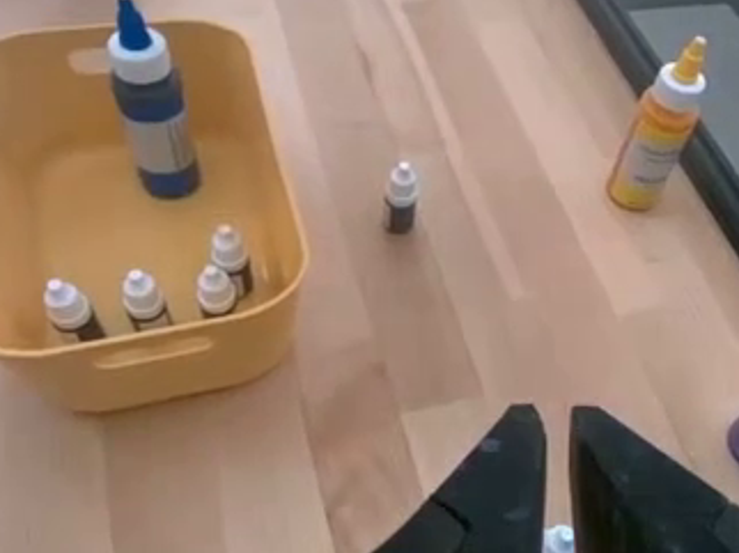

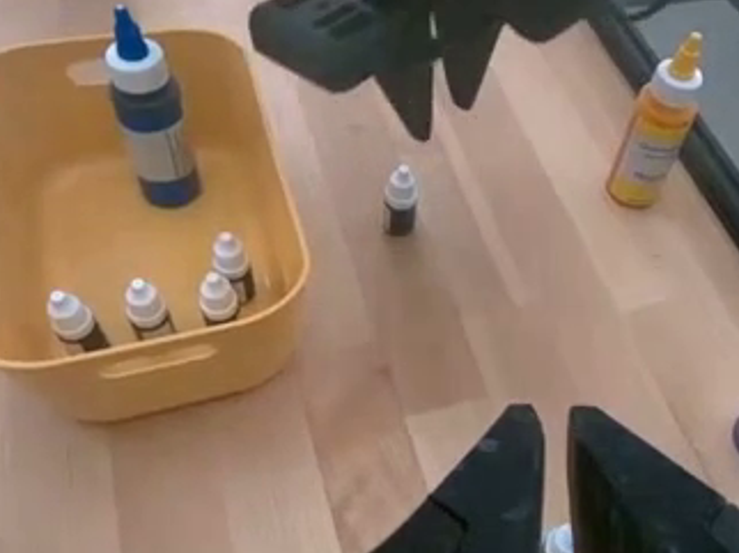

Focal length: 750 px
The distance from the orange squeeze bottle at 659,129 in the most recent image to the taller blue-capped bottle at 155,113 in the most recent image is 0.281 m.
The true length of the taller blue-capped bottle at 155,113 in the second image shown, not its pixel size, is 0.113 m.
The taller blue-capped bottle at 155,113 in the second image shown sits 0.386 m from the camera.
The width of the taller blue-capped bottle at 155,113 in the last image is 0.034 m.
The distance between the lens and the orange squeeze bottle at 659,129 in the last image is 0.441 m.
